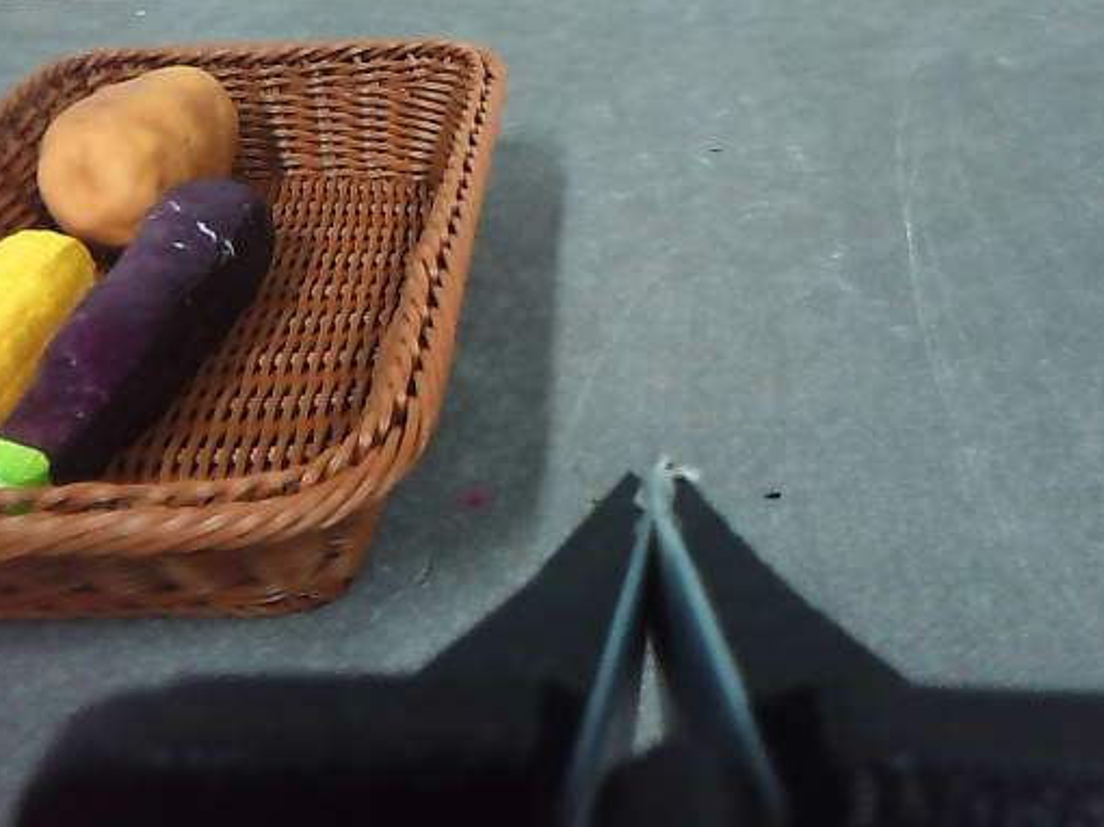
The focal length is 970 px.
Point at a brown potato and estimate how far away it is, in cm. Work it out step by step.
Position in the image: (139, 152)
Endpoints: (48, 208), (224, 89)
Size in pixels = √((224 − 48)² + (208 − 89)²) = 212 px
Physical size ≈ 7.9 cm
Distance from the camera = focal length × physical size / size in pixels = 970 × 7.9 / 212 = 36.1 cm
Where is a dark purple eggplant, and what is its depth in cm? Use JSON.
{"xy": [139, 327], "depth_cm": 27.7}
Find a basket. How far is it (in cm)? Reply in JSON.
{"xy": [423, 327], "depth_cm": 26.2}
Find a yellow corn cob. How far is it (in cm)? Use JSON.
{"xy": [5, 327], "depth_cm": 27.1}
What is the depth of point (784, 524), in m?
0.284
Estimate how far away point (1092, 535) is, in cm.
28.0
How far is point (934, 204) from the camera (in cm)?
43.8
